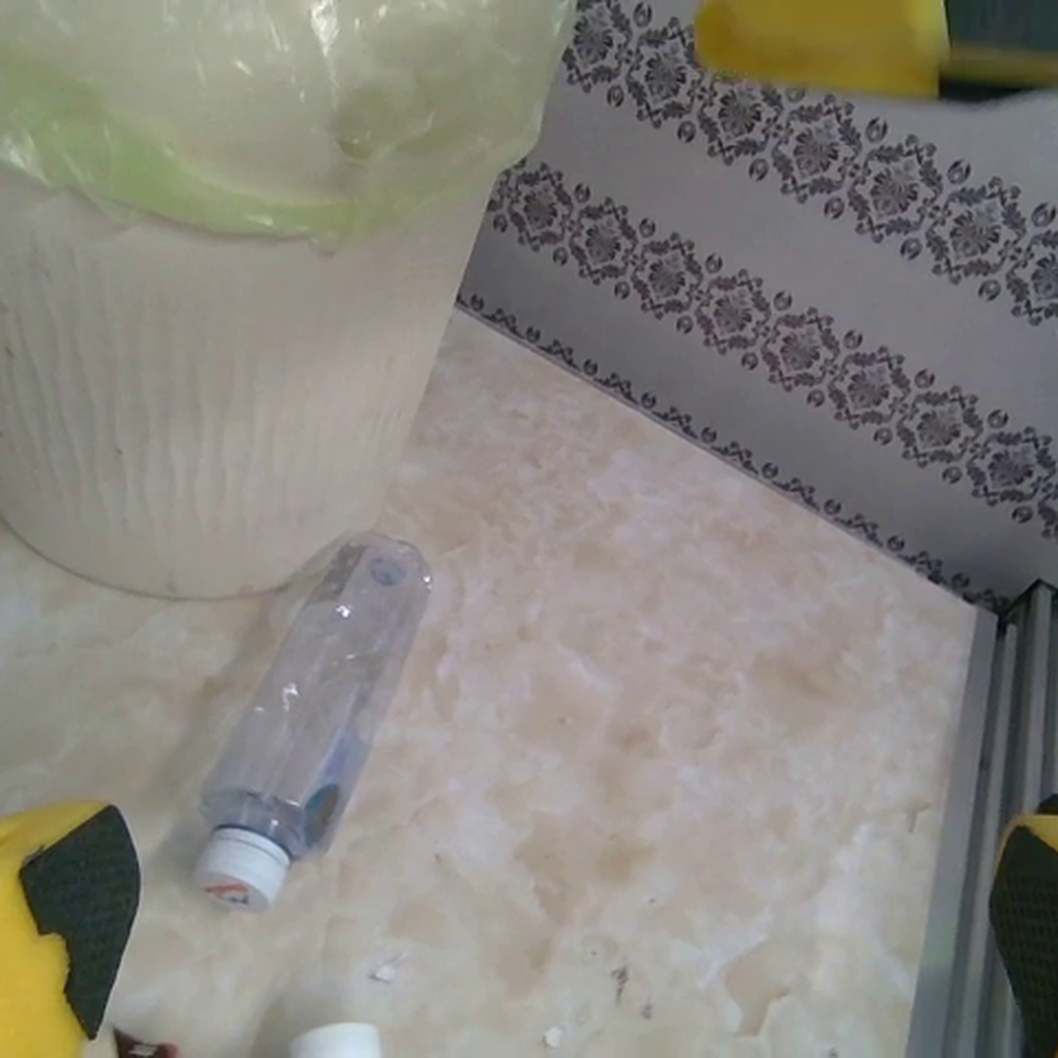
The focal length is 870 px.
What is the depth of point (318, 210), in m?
0.287
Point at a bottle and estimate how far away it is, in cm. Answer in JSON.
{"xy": [285, 776], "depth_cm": 34.4}
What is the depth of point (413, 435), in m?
0.576
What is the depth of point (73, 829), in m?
0.083
